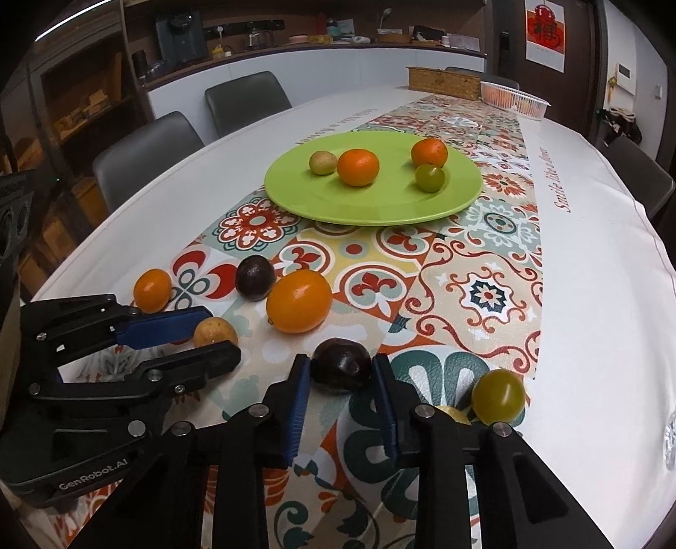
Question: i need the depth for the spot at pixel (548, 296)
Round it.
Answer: 6 inches

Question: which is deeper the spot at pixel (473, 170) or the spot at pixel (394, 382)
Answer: the spot at pixel (473, 170)

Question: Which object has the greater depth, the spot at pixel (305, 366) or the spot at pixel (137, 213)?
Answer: the spot at pixel (137, 213)

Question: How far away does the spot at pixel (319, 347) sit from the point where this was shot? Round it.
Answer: 5 inches

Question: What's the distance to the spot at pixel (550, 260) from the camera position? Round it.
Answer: 7 inches

